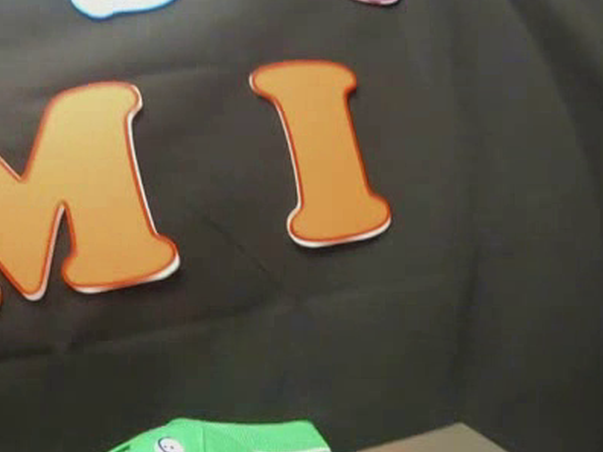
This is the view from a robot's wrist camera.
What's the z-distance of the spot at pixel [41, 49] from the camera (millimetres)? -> 642 mm.
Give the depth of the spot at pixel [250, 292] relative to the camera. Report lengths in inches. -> 26 in.
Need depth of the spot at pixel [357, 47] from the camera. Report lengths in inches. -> 30 in.
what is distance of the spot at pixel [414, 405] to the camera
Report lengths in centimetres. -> 72 cm.
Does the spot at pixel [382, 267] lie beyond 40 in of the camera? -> No.
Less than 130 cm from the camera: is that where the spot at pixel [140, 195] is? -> Yes.
